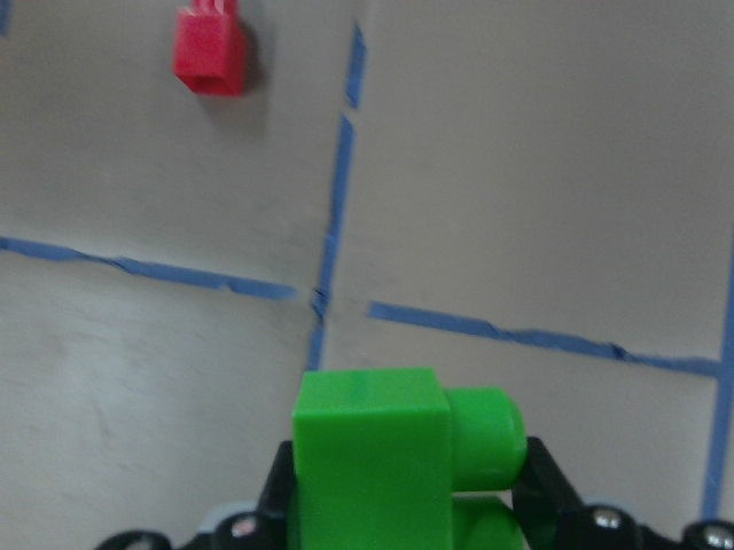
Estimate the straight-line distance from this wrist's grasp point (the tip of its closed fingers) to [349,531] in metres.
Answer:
0.033

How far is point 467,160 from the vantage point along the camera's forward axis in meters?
0.324

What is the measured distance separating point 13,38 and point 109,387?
23.9 cm

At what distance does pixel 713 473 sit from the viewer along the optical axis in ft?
1.010

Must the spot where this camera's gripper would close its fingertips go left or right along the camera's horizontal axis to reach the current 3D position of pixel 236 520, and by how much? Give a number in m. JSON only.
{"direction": "left", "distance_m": 0.039}

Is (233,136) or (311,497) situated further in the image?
(233,136)

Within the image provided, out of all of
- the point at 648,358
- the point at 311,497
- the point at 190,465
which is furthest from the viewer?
the point at 190,465

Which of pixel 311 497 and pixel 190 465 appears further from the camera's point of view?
pixel 190 465

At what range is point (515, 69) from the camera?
0.322 meters

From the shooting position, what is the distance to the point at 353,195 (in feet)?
1.079

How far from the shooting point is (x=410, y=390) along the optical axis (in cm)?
14.1

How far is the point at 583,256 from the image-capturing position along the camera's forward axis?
1.039ft

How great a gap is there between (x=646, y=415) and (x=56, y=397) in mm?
365

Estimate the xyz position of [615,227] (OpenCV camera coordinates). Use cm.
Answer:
(14.5, -2.8, 31.6)

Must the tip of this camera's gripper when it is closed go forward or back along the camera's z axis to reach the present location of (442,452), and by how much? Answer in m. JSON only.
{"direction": "back", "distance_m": 0.029}

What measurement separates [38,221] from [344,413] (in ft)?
1.012

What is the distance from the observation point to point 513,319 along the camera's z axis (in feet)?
1.048

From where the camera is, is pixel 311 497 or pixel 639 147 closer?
pixel 311 497

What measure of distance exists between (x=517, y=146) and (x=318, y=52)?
0.136 meters

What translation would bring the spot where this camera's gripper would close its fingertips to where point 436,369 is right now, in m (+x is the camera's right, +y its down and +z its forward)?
(0.029, 0.000, 0.162)

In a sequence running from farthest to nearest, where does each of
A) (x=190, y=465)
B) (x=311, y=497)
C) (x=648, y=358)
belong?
(x=190, y=465) → (x=648, y=358) → (x=311, y=497)

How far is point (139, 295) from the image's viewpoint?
33.9 centimetres

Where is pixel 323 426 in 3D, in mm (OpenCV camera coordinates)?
(-11, 37, 130)

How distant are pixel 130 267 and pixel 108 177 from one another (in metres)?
0.060

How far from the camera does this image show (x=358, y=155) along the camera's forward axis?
0.329 meters

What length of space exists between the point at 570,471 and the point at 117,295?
0.299 m

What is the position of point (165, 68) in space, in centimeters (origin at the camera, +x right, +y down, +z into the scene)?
(-13.0, -13.2, 34.0)
